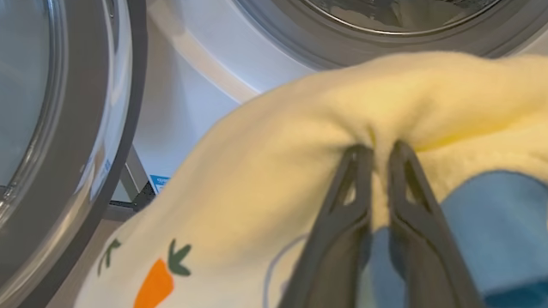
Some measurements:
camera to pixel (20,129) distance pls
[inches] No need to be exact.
13 in

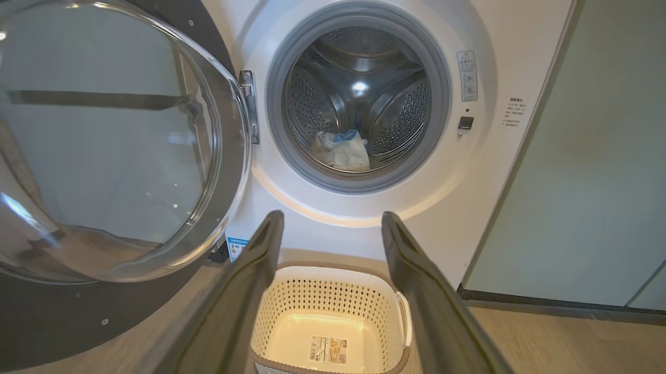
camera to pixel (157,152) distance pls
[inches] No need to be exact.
12 in

